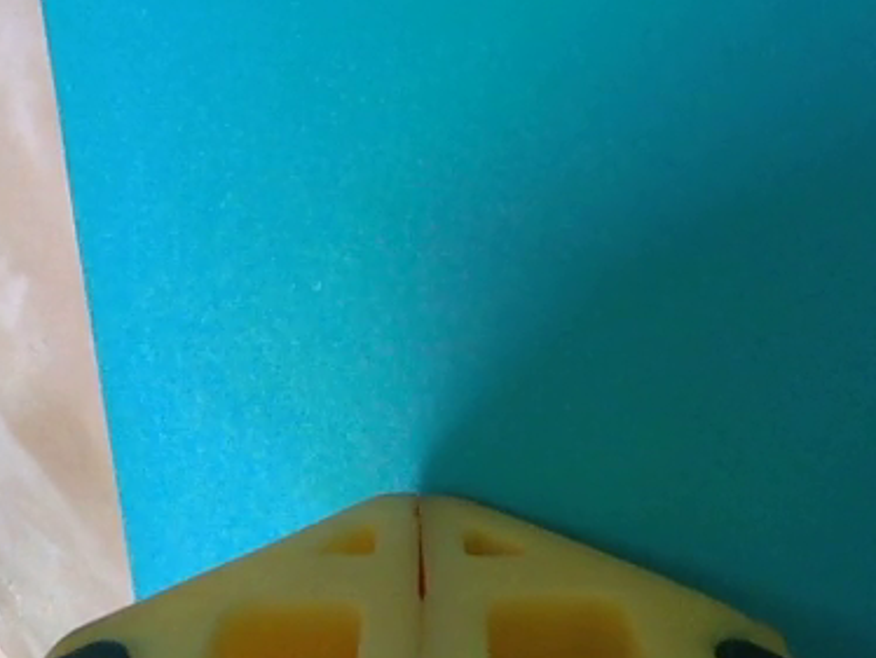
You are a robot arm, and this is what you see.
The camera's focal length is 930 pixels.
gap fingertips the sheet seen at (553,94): 2.0 in
